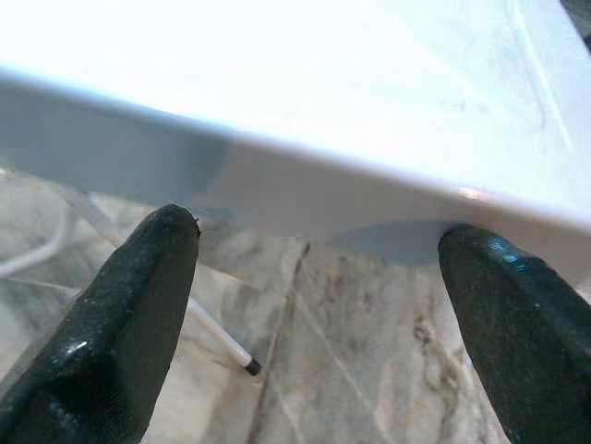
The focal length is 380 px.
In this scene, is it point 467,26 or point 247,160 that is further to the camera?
point 467,26

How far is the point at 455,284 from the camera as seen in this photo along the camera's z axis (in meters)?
0.093

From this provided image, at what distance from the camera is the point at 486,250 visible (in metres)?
0.082

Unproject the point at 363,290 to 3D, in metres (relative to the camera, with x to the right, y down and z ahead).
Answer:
(0.169, 0.177, 0.922)

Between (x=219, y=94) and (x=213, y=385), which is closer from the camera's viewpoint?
(x=219, y=94)

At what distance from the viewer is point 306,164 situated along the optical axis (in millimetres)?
85

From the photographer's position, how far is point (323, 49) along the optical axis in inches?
4.47

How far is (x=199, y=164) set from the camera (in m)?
0.088

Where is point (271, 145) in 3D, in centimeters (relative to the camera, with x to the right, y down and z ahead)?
(-0.5, -1.6, 8.2)

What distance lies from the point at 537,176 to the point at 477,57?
0.062m

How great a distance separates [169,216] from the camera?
86mm

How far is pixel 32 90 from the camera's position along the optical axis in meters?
0.074

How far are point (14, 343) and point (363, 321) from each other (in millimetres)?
730

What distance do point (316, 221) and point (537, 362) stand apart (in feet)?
0.189

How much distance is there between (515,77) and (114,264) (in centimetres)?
15.0

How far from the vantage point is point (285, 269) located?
91.7 cm

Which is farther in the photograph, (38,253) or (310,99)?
(38,253)

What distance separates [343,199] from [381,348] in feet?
2.747

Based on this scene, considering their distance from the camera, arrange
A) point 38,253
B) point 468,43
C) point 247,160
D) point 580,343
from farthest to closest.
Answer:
point 38,253
point 468,43
point 247,160
point 580,343

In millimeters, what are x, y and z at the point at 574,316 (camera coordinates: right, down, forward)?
(45, 16, 59)

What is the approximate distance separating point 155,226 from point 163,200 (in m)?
0.019

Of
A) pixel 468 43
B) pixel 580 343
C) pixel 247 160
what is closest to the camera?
pixel 580 343

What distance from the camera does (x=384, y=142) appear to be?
0.092 meters
